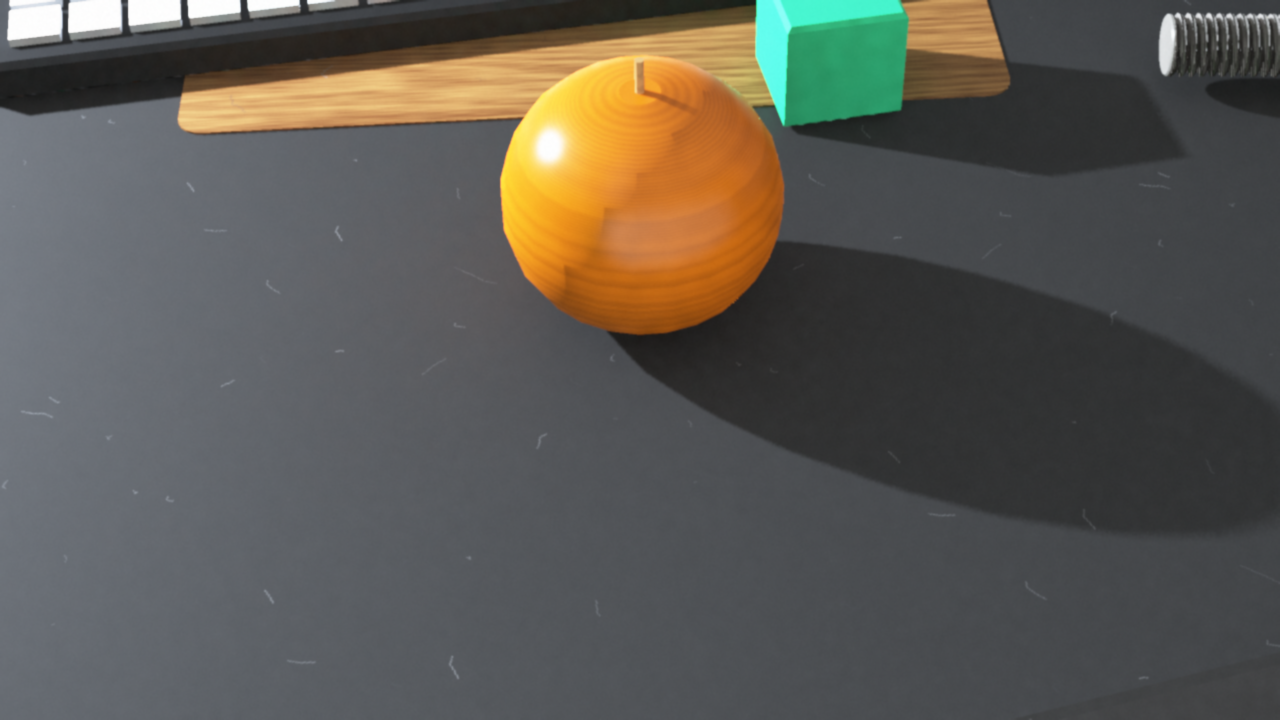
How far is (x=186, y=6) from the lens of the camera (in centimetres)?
66.8

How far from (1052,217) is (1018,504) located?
11.5 centimetres

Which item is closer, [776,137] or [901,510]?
[901,510]

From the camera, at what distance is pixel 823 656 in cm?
49.5

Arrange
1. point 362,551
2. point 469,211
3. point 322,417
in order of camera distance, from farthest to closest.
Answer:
point 469,211, point 322,417, point 362,551

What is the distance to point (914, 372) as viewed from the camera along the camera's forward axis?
563mm

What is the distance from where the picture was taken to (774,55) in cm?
63.5

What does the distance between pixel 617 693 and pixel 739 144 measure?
14.7 cm

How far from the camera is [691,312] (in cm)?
54.7

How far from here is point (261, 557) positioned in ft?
1.707

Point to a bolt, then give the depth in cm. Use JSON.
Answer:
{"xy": [1220, 45], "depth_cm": 63.3}

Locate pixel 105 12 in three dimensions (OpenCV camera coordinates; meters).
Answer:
(-0.172, -0.112, 0.661)

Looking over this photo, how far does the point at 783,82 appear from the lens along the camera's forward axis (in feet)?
2.060

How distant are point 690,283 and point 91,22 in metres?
0.241

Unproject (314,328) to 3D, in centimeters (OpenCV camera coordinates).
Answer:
(-9.2, -0.9, 58.0)

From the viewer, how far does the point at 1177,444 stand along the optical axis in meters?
0.542

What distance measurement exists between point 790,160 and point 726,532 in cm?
15.1

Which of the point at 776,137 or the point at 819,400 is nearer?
the point at 819,400
